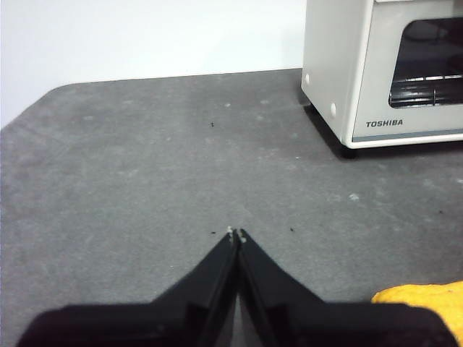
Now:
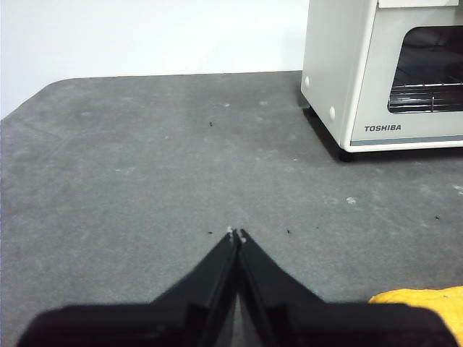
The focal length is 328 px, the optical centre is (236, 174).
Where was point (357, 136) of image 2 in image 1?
[359, 132]
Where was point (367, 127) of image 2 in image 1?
[369, 123]
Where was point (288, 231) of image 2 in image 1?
[291, 229]
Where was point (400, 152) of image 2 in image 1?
[403, 147]
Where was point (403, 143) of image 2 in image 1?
[405, 138]
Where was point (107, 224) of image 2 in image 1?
[111, 227]
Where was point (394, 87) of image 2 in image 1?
[395, 82]
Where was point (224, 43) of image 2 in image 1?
[224, 43]
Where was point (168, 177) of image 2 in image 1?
[170, 178]
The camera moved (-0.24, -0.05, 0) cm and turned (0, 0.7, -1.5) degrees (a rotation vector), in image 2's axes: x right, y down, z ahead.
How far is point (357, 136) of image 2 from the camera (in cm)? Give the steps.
Same point in image 1: (359, 132)
Lens distortion: small
Corrected for the turn = (359, 132) rotated by (0, -0.7, 1.5) degrees = (356, 135)
Disparity in x = 356 - 357 = -1 px, too small to triangulate
Depth: about 36.8 cm
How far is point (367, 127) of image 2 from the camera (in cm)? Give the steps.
Same point in image 1: (369, 123)
Lens distortion: small
Corrected for the turn = (369, 123) rotated by (0, -0.7, 1.5) degrees = (366, 127)
Disparity in x = 366 - 367 = -1 px, too small to triangulate
Depth: about 36.2 cm
